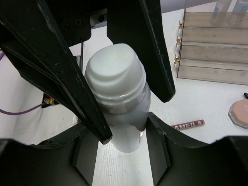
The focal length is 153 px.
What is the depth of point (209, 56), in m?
0.461
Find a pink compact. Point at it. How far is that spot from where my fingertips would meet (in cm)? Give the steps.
Where the fingertips would meet: pixel (122, 113), depth ~ 14.9 cm
Pink compact: pixel (238, 113), depth ~ 35.8 cm
Ahead = object depth - fingertip depth = 35.8 - 14.9 = 20.9 cm
Right of the fingertips ~ 27.5 cm
Down from the fingertips ~ 2.9 cm
Straight-line distance = sqrt(ahead**2 + right**2 + down**2) = sqrt(20.9**2 + 27.5**2 + 2.9**2) = 34.7 cm
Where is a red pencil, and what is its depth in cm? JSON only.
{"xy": [188, 124], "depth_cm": 38.1}
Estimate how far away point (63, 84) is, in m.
0.070
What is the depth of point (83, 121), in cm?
8.7
